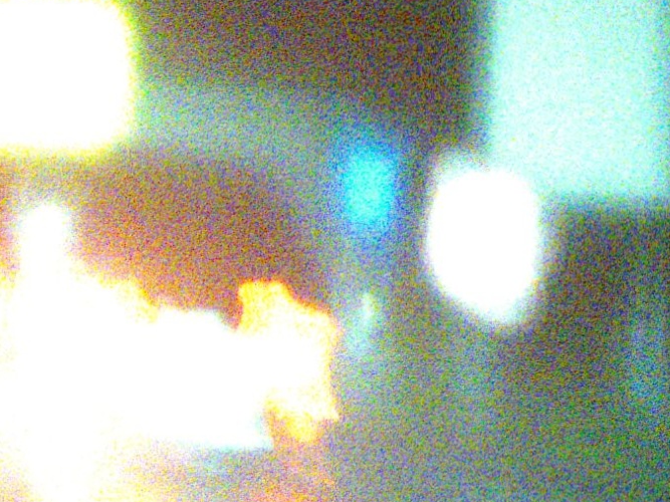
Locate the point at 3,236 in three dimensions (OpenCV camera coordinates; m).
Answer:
(-7.57, -0.33, 78.44)

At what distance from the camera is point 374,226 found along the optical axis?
45.5 metres

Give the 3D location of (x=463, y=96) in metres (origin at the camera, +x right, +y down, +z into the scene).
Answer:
(1.39, -1.66, 37.53)

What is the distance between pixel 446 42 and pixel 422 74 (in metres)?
0.43

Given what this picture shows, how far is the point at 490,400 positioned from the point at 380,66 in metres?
3.80

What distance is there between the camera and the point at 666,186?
37084 mm

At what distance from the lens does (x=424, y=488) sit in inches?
1480

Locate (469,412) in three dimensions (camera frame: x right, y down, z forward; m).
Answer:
(1.46, 1.74, 37.56)

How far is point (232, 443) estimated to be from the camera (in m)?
28.3

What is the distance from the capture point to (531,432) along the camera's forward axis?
37474 millimetres

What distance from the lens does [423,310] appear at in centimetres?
3762

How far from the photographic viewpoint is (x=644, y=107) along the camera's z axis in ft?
122

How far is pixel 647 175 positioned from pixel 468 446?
3509 mm

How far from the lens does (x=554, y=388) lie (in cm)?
3751

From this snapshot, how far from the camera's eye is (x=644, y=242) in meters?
37.5

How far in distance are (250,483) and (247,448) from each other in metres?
0.29

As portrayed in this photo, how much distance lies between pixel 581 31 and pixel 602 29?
229 millimetres

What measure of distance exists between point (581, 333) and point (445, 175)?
2268mm
